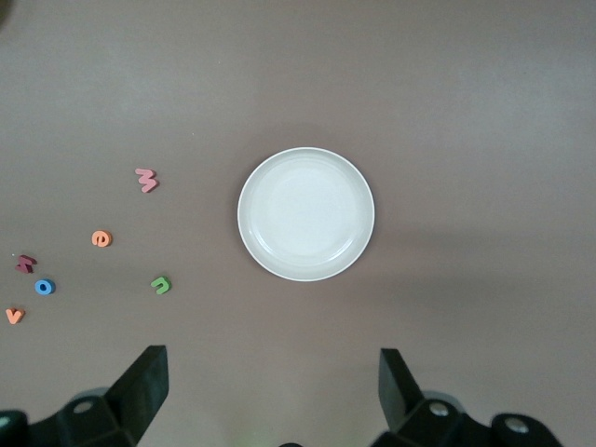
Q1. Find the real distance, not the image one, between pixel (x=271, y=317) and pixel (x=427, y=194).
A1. 311mm

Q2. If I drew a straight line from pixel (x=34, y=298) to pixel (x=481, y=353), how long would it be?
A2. 737mm

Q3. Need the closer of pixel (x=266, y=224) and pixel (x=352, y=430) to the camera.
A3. pixel (x=266, y=224)

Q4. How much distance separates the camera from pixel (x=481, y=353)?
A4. 596mm

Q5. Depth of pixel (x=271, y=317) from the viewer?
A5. 583mm

